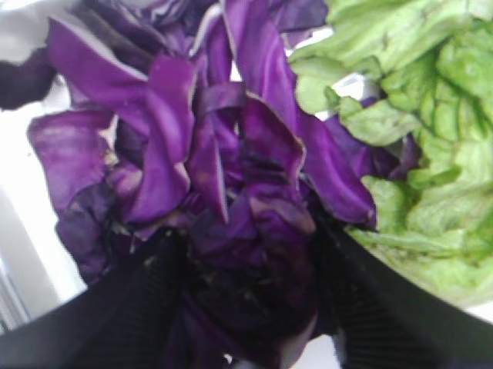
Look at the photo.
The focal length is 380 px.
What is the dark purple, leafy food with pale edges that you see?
It is chopped red cabbage.
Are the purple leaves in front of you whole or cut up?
The purple leaves are cut up into pieces.
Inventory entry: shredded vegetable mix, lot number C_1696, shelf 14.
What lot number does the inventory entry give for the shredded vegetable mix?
The lot number is C_1696.
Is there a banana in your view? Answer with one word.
No
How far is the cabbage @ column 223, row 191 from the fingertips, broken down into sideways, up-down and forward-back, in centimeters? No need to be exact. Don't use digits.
one centimetre to the left, then two centimetres up, then zero centimetres back
